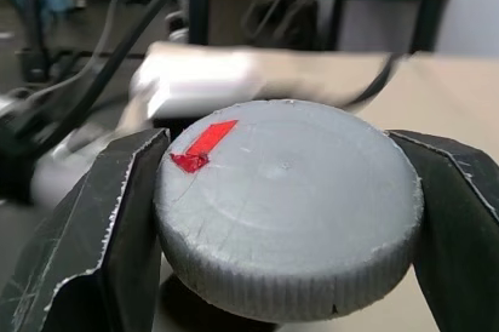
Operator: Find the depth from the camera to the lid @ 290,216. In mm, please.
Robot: About 78 mm.
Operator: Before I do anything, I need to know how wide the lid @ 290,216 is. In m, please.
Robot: About 0.04 m.
